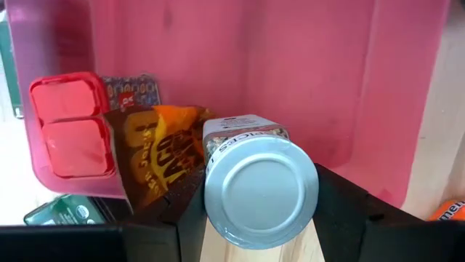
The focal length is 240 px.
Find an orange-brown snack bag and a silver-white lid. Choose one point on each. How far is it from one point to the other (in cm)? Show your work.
Orange-brown snack bag: at (451, 210), depth ≈ 19.5 cm
Silver-white lid: at (262, 182), depth ≈ 8.8 cm
Gap in the image plane ≈ 17.7 cm
Depth gap = 19.5 − 8.8 = 10.7 cm
Straight-line distance = √(gap in the image plane² + depth gap²) = √(17.7² + 10.7²) = 20.7 cm
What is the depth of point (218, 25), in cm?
19.5
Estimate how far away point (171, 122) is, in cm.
14.1
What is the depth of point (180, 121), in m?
0.15
